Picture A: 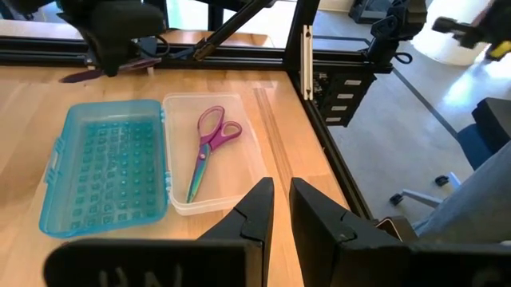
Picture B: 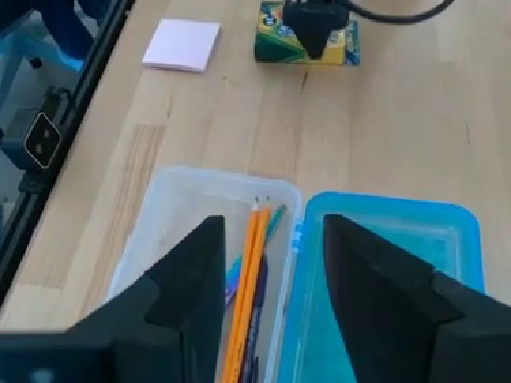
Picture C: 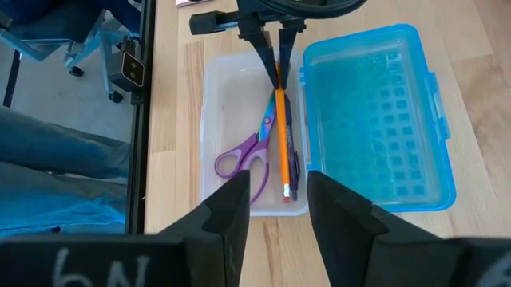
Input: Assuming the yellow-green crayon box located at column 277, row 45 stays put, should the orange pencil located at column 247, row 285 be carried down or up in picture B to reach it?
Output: Up.
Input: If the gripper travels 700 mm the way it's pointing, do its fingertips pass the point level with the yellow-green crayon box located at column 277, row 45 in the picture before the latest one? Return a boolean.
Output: True
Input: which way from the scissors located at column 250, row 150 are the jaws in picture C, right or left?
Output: Right.
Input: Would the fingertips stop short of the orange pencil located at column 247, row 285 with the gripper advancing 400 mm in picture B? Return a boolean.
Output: False
